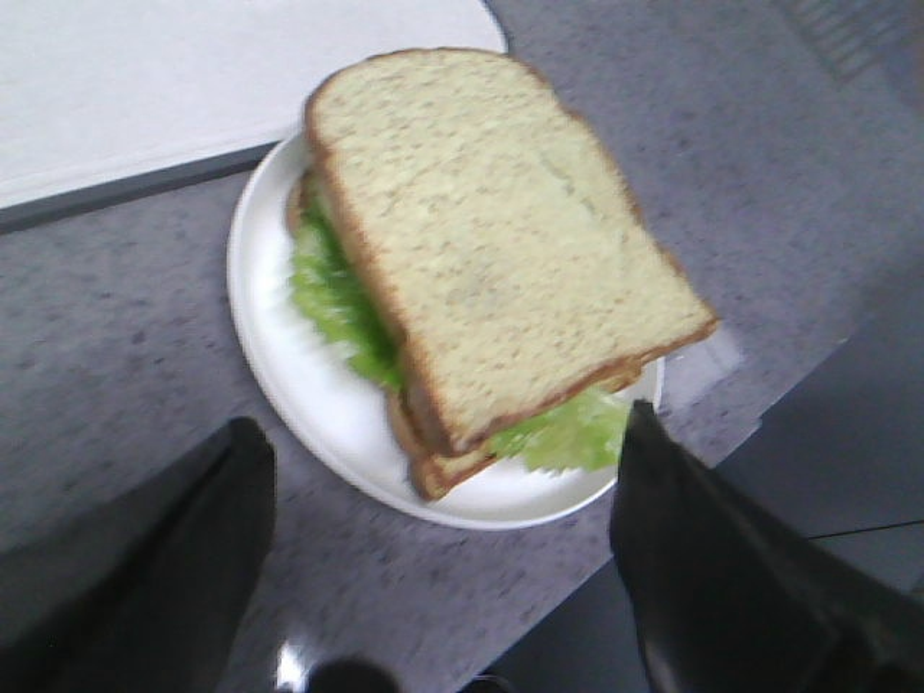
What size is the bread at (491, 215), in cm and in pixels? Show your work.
Actual size: about 13.3 cm
Opposite edges: (414, 51), (574, 392)
Size in pixels = sqrt((574 - 414)^2 + (392 - 51)^2) = 377 px
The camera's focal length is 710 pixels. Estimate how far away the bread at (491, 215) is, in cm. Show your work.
Distance from the camera = focal length * actual size / size in pixels = 710 * 13.3 / 377 = 25.0 cm
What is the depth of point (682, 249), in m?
0.372
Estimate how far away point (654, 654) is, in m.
0.099
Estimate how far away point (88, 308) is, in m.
0.236
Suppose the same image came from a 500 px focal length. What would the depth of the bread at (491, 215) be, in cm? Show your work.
Distance from the camera = focal length * actual size / size in pixels = 500 * 13.3 / 377 = 17.6 cm
